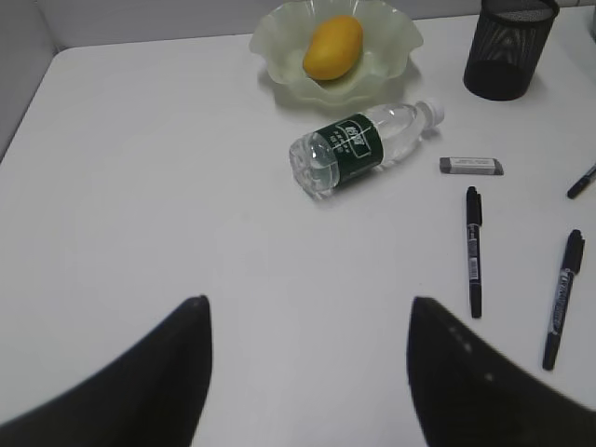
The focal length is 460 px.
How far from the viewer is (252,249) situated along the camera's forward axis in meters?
0.425

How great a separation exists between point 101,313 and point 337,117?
32.9 cm

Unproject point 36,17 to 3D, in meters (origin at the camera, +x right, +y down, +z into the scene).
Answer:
(-0.347, -0.253, 0.614)

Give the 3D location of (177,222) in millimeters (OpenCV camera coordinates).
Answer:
(-118, 14, 450)

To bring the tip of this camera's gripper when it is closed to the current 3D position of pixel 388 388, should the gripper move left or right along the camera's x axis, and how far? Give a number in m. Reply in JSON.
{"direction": "right", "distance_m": 0.064}

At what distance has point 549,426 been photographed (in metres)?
0.066

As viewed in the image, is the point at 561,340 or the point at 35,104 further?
the point at 35,104

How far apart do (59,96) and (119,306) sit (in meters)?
0.343

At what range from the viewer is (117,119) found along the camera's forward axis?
0.561 m

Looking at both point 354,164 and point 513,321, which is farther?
point 354,164

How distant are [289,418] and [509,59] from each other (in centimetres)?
43.9

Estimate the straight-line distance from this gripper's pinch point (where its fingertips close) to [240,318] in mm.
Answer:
270

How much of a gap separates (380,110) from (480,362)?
1.341 ft

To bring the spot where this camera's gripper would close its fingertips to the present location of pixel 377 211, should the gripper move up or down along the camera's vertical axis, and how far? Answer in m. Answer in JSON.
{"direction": "up", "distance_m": 0.031}

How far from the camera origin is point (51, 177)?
497mm

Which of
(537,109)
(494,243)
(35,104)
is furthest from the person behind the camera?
(35,104)

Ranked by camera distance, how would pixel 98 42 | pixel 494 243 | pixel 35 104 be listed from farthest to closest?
pixel 98 42 > pixel 35 104 > pixel 494 243

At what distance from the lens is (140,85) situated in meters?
0.606

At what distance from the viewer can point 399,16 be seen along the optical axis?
0.594 meters

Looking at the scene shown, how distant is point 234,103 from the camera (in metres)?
0.573

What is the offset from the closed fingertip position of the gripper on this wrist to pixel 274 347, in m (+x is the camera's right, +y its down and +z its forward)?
(-0.021, 0.075, 0.242)

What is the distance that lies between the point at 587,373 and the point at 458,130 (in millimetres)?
278

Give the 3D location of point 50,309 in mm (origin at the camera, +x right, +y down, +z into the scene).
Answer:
(-209, 86, 391)

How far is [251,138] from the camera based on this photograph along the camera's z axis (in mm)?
528

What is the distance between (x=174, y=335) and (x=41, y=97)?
609mm

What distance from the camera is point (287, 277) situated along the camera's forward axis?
0.403 metres

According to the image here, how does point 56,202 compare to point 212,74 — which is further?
point 212,74
